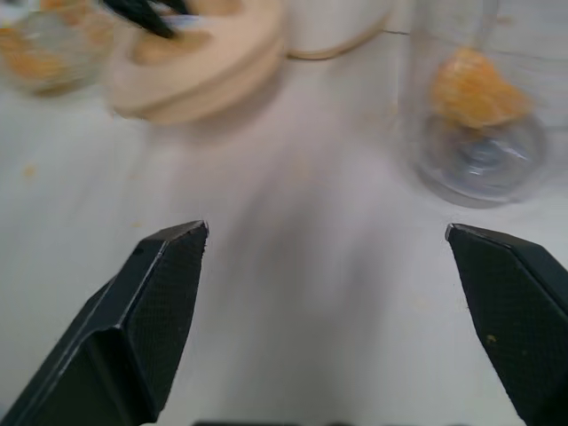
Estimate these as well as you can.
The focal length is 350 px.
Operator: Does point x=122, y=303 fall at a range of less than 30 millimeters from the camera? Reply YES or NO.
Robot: NO.
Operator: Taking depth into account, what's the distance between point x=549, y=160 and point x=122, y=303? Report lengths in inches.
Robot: 10.6 inches.
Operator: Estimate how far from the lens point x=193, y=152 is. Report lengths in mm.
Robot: 261 millimeters.
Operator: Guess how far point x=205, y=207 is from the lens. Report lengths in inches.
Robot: 9.4 inches.
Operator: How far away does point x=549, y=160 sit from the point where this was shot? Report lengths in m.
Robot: 0.229 meters.
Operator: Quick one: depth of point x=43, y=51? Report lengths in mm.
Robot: 323 millimeters.
